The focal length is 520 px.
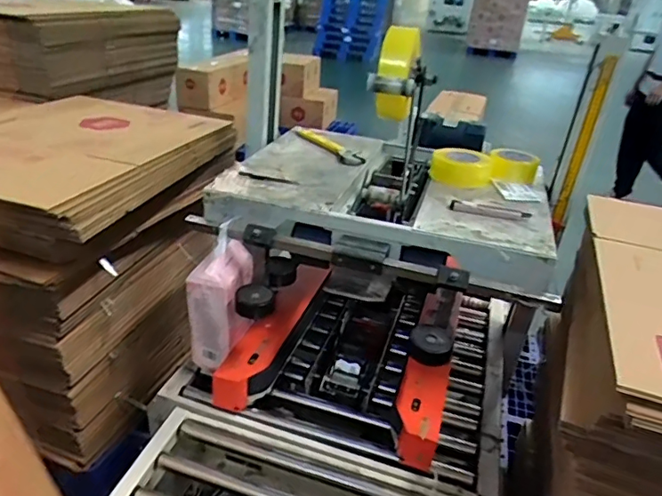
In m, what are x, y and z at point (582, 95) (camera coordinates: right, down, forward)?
(0.522, -0.317, 1.088)

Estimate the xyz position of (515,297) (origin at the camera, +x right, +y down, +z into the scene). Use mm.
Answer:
(311, 83, 884)

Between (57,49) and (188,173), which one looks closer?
(188,173)

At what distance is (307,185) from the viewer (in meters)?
1.093

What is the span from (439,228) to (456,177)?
10.49 inches

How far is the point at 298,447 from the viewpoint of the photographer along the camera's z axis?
1.010 meters

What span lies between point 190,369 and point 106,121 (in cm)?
64.8

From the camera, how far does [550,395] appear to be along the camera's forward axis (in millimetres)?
1253

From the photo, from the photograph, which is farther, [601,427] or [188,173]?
[188,173]

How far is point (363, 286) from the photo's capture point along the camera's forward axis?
1006 millimetres

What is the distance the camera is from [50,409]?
1.245 meters

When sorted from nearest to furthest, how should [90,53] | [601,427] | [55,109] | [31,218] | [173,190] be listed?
[601,427], [31,218], [173,190], [55,109], [90,53]

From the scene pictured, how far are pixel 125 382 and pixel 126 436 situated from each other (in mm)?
153

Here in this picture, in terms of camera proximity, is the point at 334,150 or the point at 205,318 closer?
the point at 205,318

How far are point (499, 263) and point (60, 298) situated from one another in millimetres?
835

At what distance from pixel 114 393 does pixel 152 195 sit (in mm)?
545

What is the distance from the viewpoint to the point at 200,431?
1.024 m

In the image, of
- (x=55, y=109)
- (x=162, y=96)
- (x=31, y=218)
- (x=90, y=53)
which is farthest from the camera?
(x=162, y=96)

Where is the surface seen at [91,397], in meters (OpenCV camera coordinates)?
(-0.575, 0.359, 1.257)

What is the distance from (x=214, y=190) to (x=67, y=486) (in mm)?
871

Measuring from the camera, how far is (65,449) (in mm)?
1286

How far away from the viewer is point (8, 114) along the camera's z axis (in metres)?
1.340

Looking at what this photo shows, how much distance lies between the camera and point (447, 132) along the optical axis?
1392 mm
